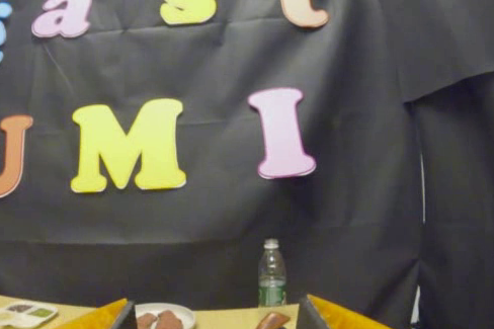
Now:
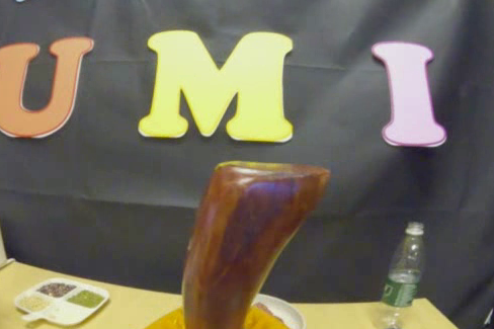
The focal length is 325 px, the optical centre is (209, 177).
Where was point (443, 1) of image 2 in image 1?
[319, 39]
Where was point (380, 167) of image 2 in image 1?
[260, 198]
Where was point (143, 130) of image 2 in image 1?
[74, 188]
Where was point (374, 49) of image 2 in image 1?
[249, 99]
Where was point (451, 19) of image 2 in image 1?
[326, 54]
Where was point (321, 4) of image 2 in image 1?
[206, 66]
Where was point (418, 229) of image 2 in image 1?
[273, 244]
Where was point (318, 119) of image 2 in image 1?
[206, 166]
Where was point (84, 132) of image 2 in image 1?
[31, 192]
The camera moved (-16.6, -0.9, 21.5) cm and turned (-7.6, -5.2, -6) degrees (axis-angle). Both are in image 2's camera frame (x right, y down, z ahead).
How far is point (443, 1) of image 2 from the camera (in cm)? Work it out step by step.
In image 1: (319, 39)
Lens distortion: too large to triangulate
Depth by eye ≈ 59.7 cm
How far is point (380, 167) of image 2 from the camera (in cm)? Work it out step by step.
In image 1: (260, 198)
Lens distortion: too large to triangulate
Depth by eye ≈ 66.5 cm
